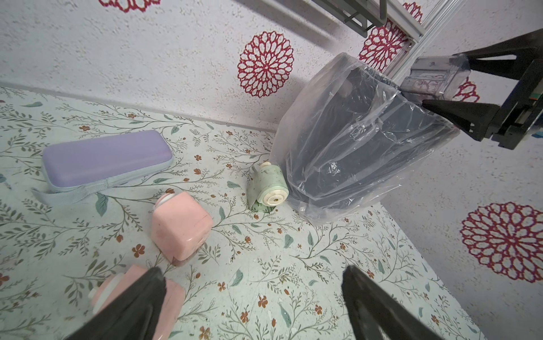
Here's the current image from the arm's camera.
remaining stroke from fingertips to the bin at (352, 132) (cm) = 23.7
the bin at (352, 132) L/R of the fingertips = right
